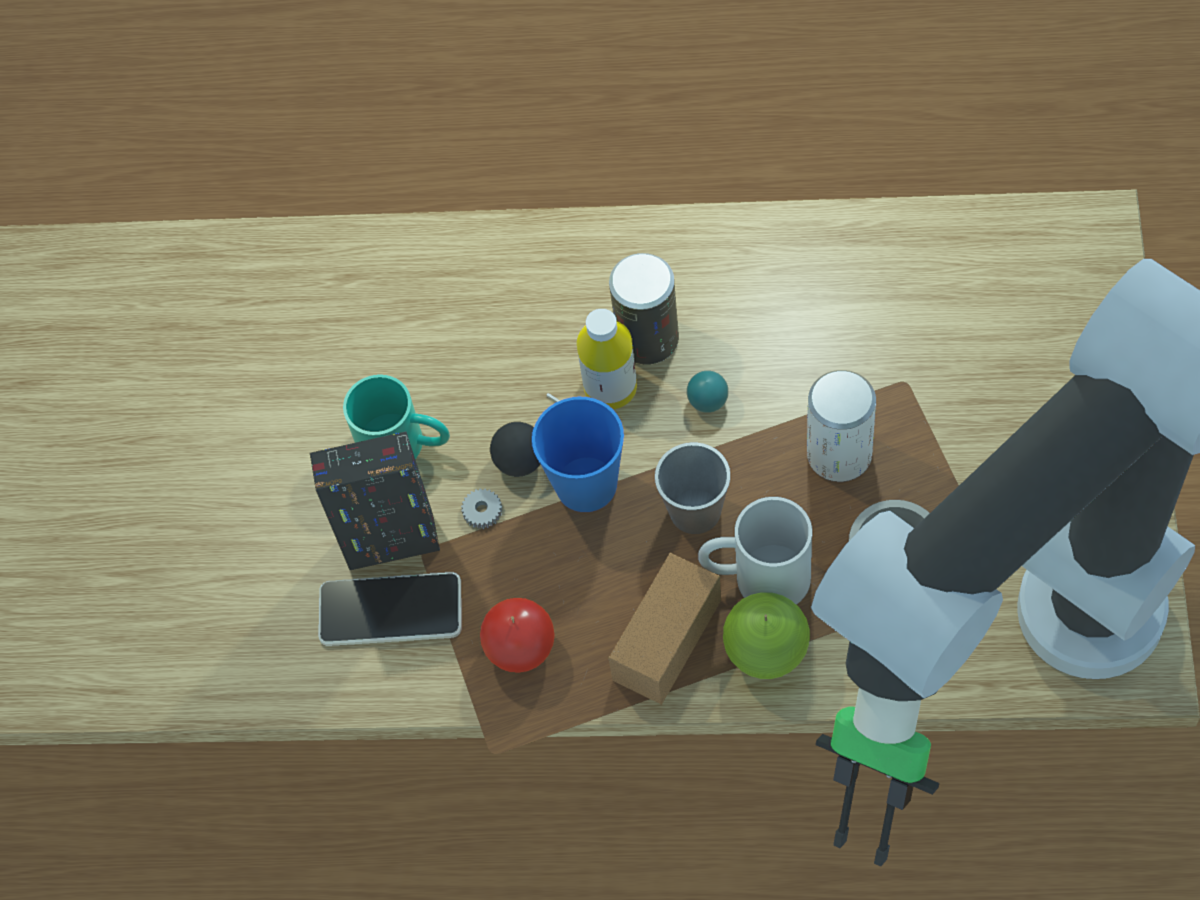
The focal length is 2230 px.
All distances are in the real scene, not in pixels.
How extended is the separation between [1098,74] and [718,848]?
1317 millimetres

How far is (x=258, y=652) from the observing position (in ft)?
7.288

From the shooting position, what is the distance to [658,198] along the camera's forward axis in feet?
10.740

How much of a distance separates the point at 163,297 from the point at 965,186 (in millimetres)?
1317

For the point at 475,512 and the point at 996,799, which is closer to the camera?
the point at 475,512

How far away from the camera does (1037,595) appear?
2150mm

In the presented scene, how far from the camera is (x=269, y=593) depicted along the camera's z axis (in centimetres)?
225.0

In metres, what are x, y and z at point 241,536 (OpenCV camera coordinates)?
(-0.368, 0.089, 2.282)

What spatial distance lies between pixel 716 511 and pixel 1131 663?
1.393 ft

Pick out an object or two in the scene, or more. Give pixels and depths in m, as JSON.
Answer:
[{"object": "gear", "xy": [481, 516], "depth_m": 2.261}, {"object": "mug", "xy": [388, 413], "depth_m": 2.330}]

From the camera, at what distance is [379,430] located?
2323 millimetres

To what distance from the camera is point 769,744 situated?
2.873 meters

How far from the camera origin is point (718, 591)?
2.181 metres

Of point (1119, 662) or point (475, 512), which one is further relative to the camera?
point (475, 512)

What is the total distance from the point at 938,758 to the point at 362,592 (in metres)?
0.944

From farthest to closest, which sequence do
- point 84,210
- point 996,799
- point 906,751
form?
point 84,210 → point 996,799 → point 906,751

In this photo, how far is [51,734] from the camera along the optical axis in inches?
86.57

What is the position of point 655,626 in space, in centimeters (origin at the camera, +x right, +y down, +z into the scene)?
(5.3, 17.0, 213.7)
